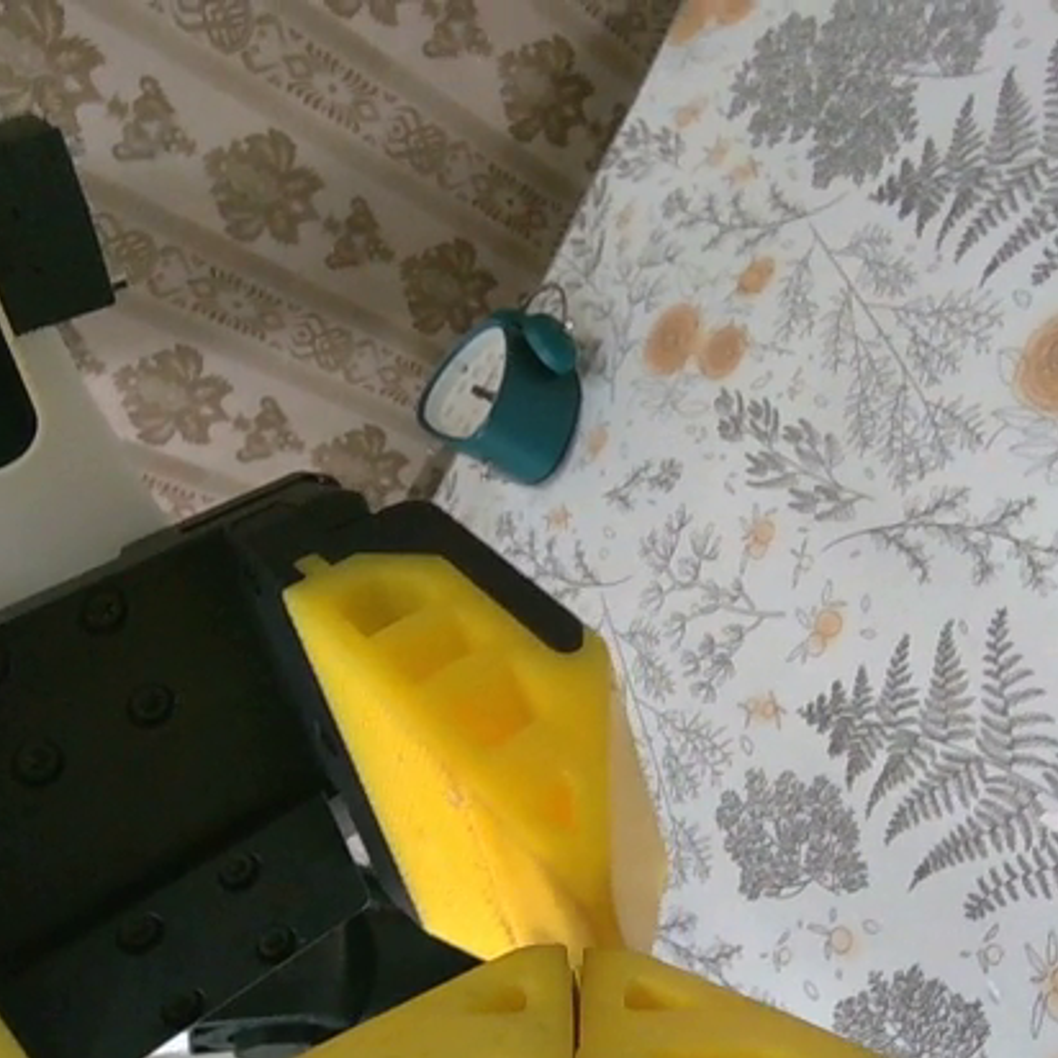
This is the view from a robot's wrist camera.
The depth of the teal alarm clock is 52.9 centimetres.
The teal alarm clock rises 5.9 centimetres from the table.
